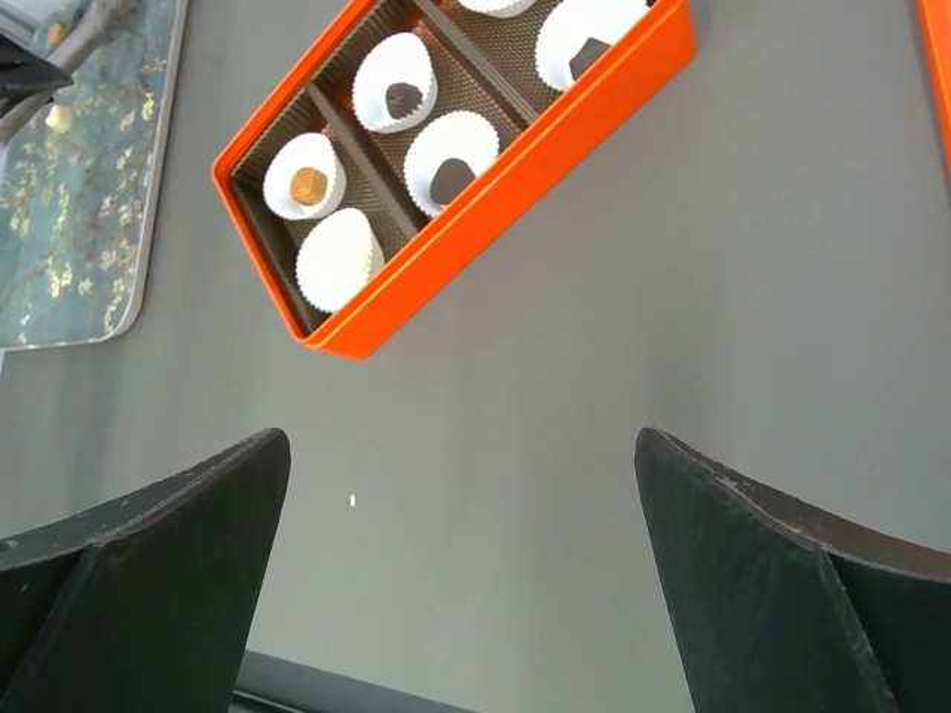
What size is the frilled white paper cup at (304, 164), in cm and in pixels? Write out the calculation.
Actual size ~ 6.6 cm
Endpoints: (304, 134), (304, 219)
Size in the image = 219 - 134 = 85 px
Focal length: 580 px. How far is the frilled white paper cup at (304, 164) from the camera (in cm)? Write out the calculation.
Depth = focal length * actual size / size in the image = 580 * 6.6 / 85 = 45.0 cm
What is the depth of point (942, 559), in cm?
7.0
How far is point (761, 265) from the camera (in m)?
0.322
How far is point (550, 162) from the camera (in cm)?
36.4
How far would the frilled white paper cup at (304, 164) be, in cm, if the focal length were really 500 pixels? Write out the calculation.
Depth = focal length * actual size / size in the image = 500 * 6.6 / 85 = 38.8 cm
